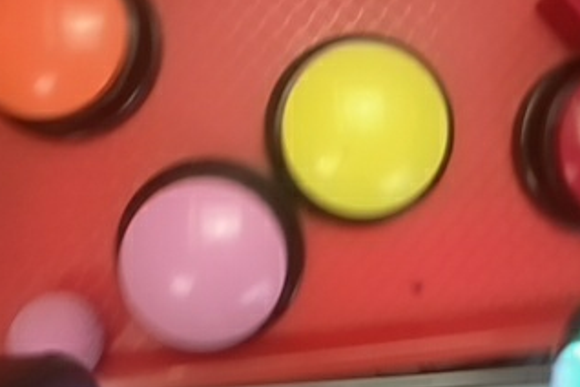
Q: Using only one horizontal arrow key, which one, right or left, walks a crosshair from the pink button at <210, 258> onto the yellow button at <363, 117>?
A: Right
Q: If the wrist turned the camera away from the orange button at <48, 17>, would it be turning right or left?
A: Right
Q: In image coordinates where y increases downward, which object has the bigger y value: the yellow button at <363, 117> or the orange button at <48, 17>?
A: The yellow button
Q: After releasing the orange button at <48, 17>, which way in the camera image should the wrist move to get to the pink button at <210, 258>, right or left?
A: Right
